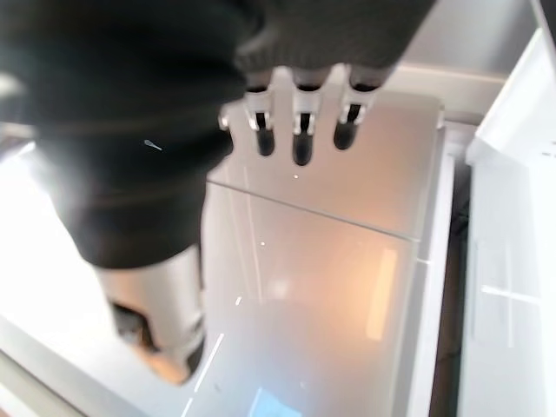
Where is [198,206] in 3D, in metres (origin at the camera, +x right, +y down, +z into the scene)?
(-0.018, -0.004, 0.073)

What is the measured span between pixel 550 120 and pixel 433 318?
389 millimetres

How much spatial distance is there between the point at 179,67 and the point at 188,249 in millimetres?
45

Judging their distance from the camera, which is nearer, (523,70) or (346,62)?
(346,62)

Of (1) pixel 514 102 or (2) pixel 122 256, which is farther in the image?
(1) pixel 514 102

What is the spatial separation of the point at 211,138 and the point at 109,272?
0.044m

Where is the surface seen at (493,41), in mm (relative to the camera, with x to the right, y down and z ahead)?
(457, -361, 542)

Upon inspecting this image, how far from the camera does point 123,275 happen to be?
0.072m

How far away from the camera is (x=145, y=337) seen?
81mm

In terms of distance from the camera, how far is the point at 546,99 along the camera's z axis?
0.441m

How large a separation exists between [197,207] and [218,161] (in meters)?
0.014

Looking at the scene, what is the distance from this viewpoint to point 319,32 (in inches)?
2.67

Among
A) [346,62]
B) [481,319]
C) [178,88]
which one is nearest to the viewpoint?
[178,88]

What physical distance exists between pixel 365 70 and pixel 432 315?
0.400 meters

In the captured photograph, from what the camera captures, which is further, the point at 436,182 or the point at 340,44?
the point at 436,182

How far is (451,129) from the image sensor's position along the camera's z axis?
2.084 feet

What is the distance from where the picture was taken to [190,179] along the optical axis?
67mm

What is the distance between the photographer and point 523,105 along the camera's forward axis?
1.611ft

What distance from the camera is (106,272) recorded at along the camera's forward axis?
72mm

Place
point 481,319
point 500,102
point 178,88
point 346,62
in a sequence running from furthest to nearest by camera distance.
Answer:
point 500,102 > point 481,319 > point 346,62 > point 178,88

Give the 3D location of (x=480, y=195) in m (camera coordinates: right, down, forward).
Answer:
(0.420, -0.051, 0.536)

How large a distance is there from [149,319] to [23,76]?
6.3 centimetres

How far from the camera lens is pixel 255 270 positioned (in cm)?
42.6
